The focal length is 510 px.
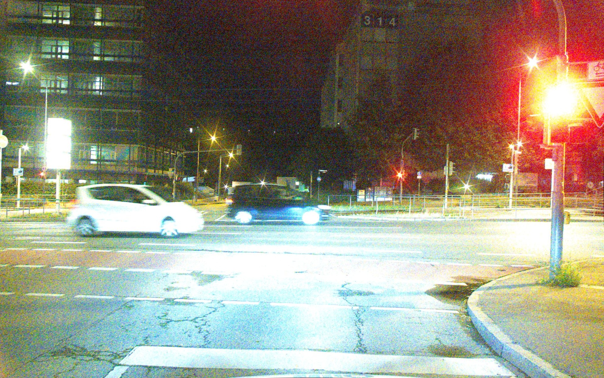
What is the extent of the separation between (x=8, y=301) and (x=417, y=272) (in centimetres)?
687

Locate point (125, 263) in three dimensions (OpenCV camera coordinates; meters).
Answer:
(-3.61, 1.47, 10.13)

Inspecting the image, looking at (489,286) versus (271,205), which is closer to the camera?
(489,286)

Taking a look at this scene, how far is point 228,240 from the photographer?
14957 mm

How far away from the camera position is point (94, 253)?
11.5 meters

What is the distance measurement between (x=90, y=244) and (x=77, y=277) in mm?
5270

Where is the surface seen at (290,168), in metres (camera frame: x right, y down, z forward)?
(-2.54, -2.56, 79.19)

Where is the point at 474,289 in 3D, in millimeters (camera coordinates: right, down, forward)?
(2809, 1645, 8517)

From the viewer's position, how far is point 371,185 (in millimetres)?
61570

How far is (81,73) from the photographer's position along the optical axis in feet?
193

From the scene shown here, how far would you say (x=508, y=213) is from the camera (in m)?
28.1

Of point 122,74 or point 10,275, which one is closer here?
point 10,275

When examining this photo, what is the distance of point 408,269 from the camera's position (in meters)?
10.3

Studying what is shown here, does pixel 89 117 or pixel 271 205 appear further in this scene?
pixel 89 117

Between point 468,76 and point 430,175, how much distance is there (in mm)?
13323

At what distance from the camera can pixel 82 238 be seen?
50.2ft

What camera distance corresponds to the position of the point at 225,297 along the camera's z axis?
7372 millimetres

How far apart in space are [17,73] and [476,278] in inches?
2475

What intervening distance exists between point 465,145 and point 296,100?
27284mm

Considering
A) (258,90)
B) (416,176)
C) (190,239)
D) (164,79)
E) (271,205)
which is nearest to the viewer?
(190,239)

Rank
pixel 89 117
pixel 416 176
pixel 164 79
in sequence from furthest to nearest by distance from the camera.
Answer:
pixel 164 79 > pixel 89 117 > pixel 416 176

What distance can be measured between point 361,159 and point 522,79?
17.9 meters

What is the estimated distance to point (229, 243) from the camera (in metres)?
14.1
